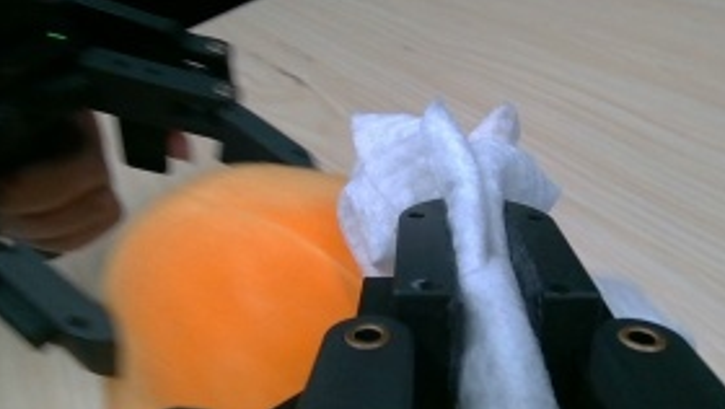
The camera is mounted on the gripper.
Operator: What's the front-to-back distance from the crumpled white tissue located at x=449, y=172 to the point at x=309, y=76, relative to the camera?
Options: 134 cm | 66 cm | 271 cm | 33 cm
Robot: 33 cm
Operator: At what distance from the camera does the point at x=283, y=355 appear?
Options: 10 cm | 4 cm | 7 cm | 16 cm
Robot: 10 cm
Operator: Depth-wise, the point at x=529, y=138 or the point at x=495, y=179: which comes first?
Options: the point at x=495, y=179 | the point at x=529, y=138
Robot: the point at x=495, y=179
